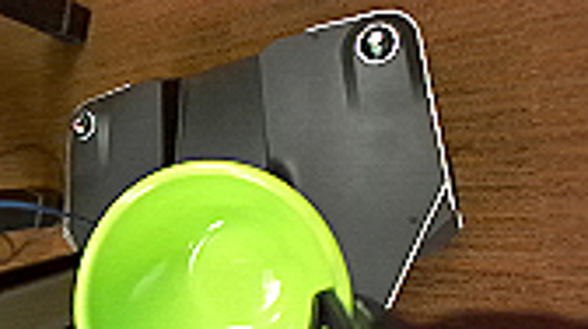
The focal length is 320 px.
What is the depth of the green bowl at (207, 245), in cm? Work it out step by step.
Physical size ≈ 12.1 cm
Opposite edges: (85, 245), (337, 245)
Apparent size = 337 - 85 = 252 px
Distance = focal length * physical size / apparent size = 320 * 12.1 / 252 = 15.4 cm
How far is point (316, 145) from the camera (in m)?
0.437
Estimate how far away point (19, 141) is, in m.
1.015
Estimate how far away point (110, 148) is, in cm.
58.1
